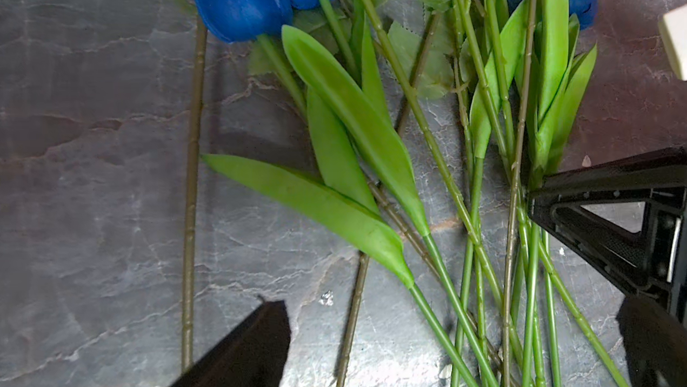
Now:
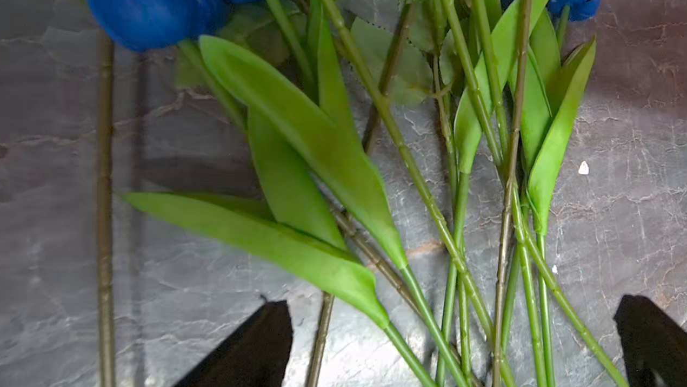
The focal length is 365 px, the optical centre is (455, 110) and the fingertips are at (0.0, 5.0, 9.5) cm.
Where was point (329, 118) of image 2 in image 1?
[370, 102]
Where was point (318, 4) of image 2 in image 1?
[361, 11]
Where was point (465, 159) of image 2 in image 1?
[479, 146]
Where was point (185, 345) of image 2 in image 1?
[247, 293]
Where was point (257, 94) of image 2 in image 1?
[319, 73]
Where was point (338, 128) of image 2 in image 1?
[377, 111]
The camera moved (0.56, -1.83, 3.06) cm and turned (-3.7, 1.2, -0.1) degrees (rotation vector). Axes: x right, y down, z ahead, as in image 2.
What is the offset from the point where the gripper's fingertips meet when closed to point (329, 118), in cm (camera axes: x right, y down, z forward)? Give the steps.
In image 1: (370, 102)
Lens distortion: small
Corrected for the turn = (370, 102) rotated by (3.7, -1.2, 0.1) degrees = (362, 78)
Disparity in y = 78 − 118 = -40 px
Pixels from centre = 78 − 110 = -32 px
Depth = (focal length × move down − pixels from centre × move ahead) / disparity = (365 × (-1.83) − (-32) × 3.06) / (-40) = (-667.95 − (-97.92)) / (-40) = -570.03 / (-40) = 14.3 cm
Right of the camera = (x − centre x) × depth / focal length = (329 − 455) × 14.3 / 365 = -4.9 cm
Down from the camera = (y − centre y) × depth / focal length = (118 − 110) × 14.3 / 365 = 0.3 cm
From the fingertips = (right, down, depth) − fingertips = (-4.9, 0.3, 14.3) − (0.0, 5.0, 9.5) = (-4.9, -4.7, 4.8) cm
Is that point where the fingertips would close? no
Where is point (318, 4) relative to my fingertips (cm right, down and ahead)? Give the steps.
In image 1: (361, 11)
Lens distortion: small
Corrected for the turn = (361, 11) rotated by (3.7, -1.2, 0.1) degrees = (351, -16)
Disparity in x = 351 − 318 = 33 px
Pixels from centre = 351 − 455 = -104 px
Depth = (focal length × move right − pixels from centre × move ahead) / disparity = (365 × 0.56 − (-104) × 3.06) / 33 = (204.4 − (-318.24)) / 33 = 522.64 / 33 = 15.8 cm
Right of the camera ≈ -5.9 cm
Down from the camera ≈ -4.3 cm
From the fingertips = (right, down, depth) − fingertips = (-5.9, -4.3, 15.8) − (0.0, 5.0, 9.5) = (-5.9, -9.3, 6.3) cm
Is that point where the fingertips would close? no
